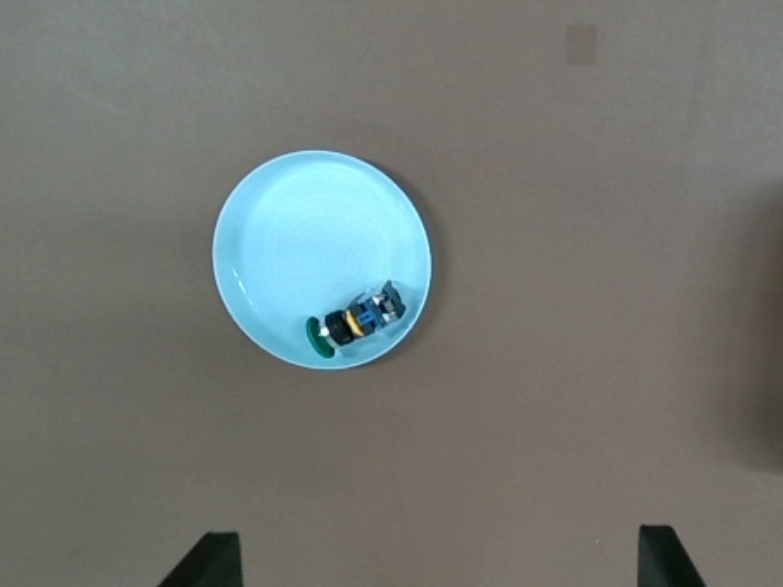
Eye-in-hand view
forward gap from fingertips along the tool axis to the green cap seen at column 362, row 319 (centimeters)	38.2
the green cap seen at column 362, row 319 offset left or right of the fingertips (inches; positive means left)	+3.6
